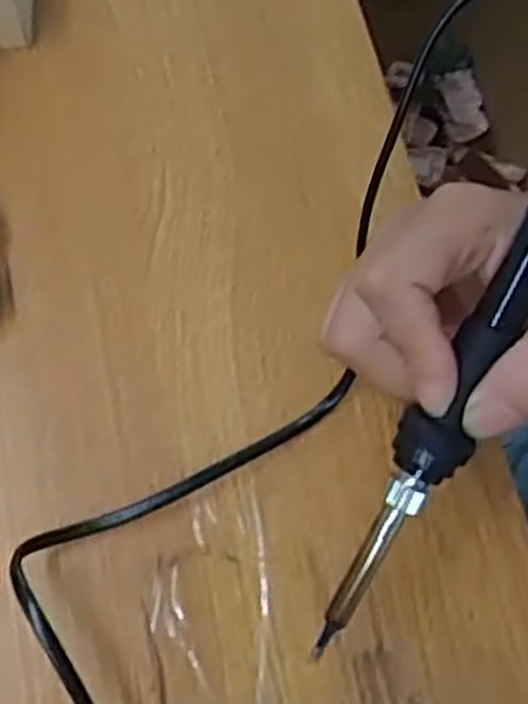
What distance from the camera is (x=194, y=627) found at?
1.057ft

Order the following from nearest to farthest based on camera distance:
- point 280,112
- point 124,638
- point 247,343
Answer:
point 124,638 → point 247,343 → point 280,112

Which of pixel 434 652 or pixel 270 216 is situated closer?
pixel 434 652

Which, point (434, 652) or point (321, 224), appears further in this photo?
point (321, 224)

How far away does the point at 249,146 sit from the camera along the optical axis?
0.389 m

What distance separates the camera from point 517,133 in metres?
1.250

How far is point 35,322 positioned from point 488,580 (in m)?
0.196

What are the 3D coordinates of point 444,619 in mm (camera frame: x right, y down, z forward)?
(62, 93, 333)

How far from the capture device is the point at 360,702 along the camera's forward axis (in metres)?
0.322

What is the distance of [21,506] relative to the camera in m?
0.330

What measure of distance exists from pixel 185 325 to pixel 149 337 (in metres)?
0.015

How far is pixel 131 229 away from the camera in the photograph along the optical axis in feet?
1.227

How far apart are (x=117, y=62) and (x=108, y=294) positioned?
110 millimetres

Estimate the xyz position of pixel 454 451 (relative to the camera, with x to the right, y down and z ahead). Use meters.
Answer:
(0.056, 0.029, 0.278)

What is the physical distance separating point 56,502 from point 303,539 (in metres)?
0.092

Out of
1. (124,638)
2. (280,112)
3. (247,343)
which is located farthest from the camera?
(280,112)

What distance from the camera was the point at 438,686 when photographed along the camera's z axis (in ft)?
1.069

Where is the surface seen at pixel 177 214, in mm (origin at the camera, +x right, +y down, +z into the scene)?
(-37, -59, 376)

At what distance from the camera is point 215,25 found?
408 mm

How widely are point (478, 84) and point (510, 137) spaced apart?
9.3cm

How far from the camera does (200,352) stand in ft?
1.181

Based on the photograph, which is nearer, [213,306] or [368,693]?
[368,693]

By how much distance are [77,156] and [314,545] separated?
7.39 inches
